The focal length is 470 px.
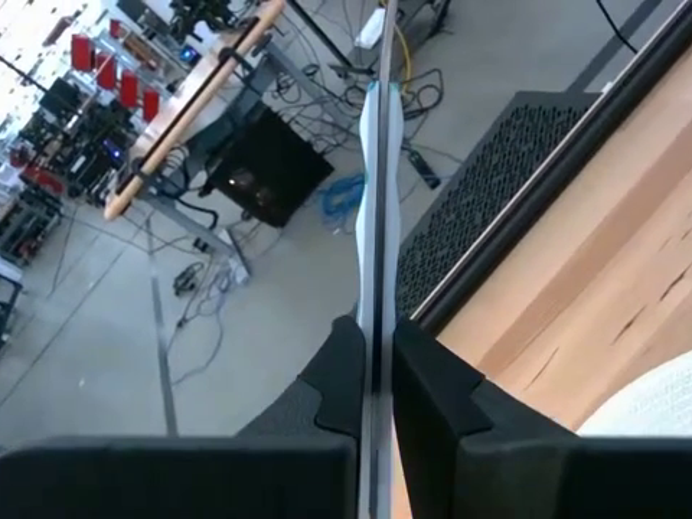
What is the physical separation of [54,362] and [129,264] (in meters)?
1.091

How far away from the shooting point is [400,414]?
82 millimetres

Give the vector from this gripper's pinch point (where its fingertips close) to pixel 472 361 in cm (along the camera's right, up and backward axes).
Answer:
(9.9, -6.6, -28.6)

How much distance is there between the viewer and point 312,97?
2.516 m

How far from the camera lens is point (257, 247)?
2.664 m

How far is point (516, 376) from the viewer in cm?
36.2

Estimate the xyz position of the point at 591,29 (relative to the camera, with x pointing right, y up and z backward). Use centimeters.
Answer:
(92.6, 86.6, -177.6)

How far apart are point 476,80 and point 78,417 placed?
10.441ft

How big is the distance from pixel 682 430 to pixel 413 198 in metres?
1.691

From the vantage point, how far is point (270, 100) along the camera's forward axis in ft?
8.386

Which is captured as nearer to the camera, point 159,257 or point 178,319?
point 178,319

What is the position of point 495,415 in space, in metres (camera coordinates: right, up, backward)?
(0.020, -0.021, -0.063)

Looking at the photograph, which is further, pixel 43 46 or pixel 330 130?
pixel 43 46

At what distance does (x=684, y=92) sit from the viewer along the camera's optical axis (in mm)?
401

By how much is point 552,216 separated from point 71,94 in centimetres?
421.6

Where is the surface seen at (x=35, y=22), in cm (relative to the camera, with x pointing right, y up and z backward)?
(-246.3, 188.0, -361.8)

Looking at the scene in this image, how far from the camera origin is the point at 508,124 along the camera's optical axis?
87.4 centimetres

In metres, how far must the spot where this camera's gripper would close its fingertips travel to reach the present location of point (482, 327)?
0.320

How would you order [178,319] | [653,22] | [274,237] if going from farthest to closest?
1. [178,319]
2. [274,237]
3. [653,22]

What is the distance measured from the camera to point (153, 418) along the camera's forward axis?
240.6 centimetres

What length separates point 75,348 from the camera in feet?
12.811

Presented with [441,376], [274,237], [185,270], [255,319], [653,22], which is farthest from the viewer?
[185,270]

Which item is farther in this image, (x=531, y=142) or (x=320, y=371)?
(x=531, y=142)

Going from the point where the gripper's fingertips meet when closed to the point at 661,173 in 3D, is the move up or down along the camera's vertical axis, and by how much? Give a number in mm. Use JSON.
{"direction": "up", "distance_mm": 88}

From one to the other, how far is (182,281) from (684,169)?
3109 mm

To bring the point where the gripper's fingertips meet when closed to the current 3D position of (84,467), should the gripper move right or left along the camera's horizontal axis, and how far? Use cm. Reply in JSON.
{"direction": "left", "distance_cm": 2.7}

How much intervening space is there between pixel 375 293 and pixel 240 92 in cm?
240.7
